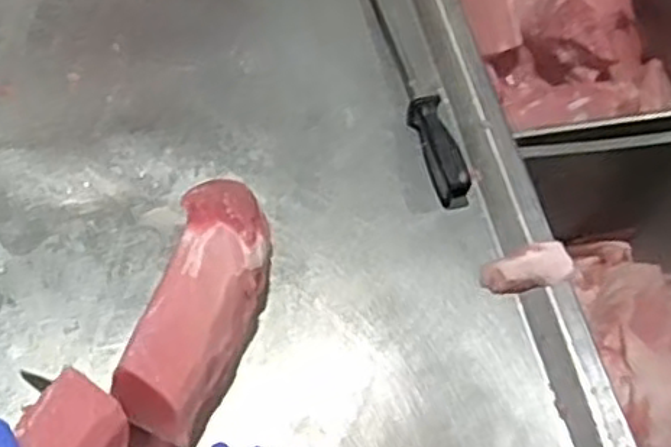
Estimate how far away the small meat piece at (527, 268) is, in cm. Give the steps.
Edge pixels: (481, 280), (573, 260)
Actual size ≈ 9.3 cm
Apparent size = sqrt((573 - 481)^2 + (280 - 260)^2) = 94 px
Focal length ≈ 850 px
Distance = focal length * actual size / apparent size = 850 * 9.3 / 94 = 84.1 cm
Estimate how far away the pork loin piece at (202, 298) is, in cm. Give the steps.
Edge pixels: (249, 188), (151, 436)
Actual size ≈ 24.2 cm
Apparent size = sqrt((249 - 151)^2 + (436 - 188)^2) = 267 px
Distance = focal length * actual size / apparent size = 850 * 24.2 / 267 = 77.0 cm
